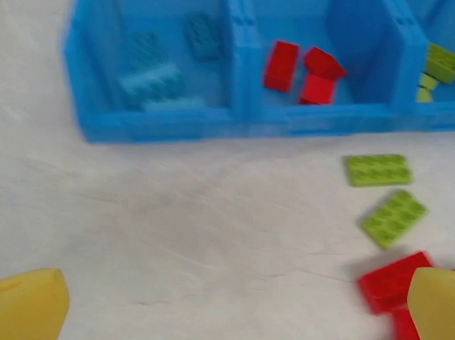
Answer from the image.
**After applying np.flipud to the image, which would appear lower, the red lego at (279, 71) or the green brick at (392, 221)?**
The red lego.

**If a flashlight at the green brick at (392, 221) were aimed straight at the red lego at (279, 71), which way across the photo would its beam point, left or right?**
Left.

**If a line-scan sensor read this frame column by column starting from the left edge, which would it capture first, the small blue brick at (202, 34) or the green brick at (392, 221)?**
The small blue brick.

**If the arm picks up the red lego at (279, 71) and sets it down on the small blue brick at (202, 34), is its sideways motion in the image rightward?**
No.

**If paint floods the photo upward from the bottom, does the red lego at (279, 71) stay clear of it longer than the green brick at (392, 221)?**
Yes.

